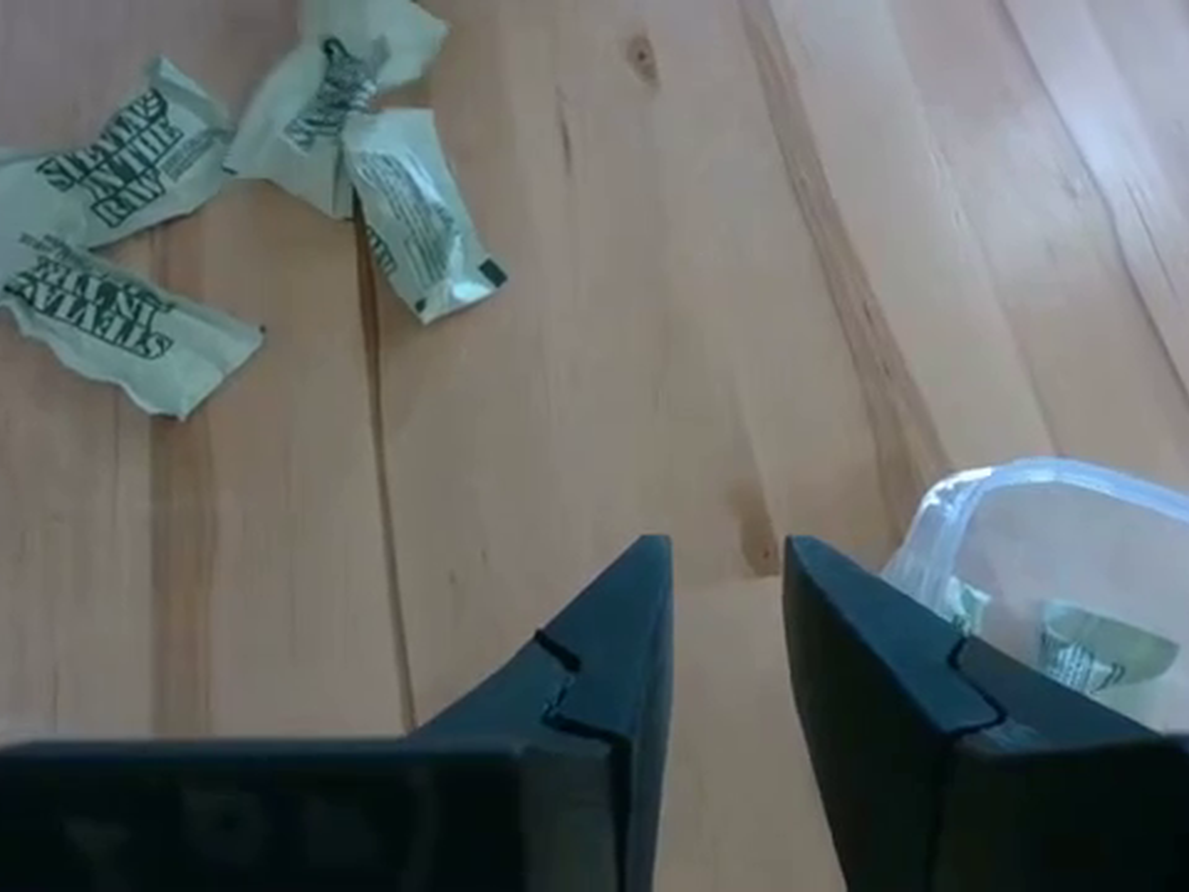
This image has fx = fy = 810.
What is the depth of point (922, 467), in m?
0.208
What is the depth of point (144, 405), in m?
0.161
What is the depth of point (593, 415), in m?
0.191
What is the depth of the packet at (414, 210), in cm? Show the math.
True span ≈ 2.4 cm
Edge pixels: (368, 232), (456, 192)
Span in pixels = √((456 − 368)² + (232 − 192)²) = 97 px
Depth = focal length × true span ÷ span in pixels = 810 × 2.4 ÷ 97 = 20.0 cm
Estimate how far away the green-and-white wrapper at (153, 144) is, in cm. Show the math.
True span ≈ 4.4 cm
Edge pixels: (31, 198), (226, 113)
Span in pixels = √((226 − 31)² + (198 − 113)²) = 213 px
Depth = focal length × true span ÷ span in pixels = 810 × 4.4 ÷ 213 = 16.7 cm
